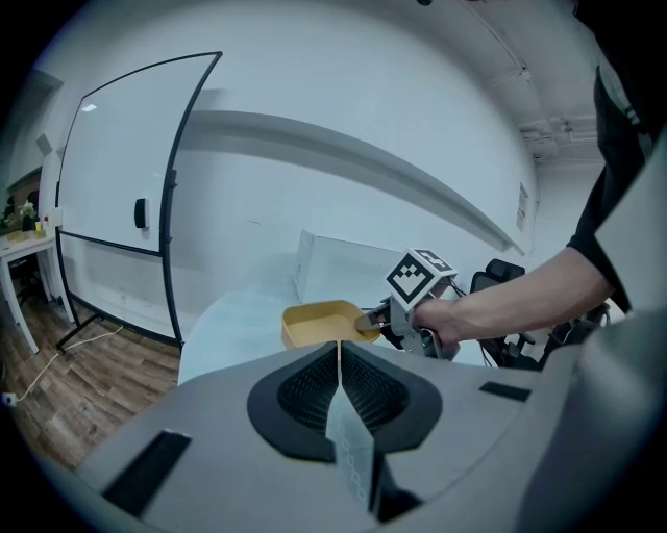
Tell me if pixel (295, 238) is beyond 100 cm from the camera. No
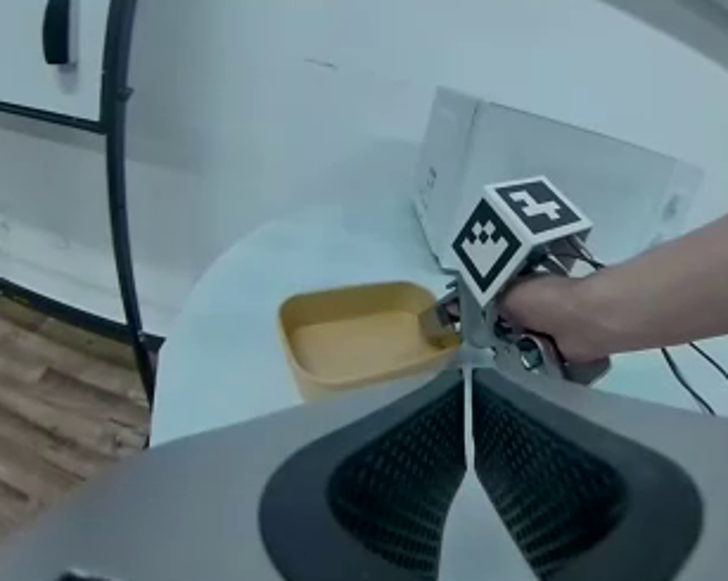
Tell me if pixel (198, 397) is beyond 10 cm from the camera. Yes
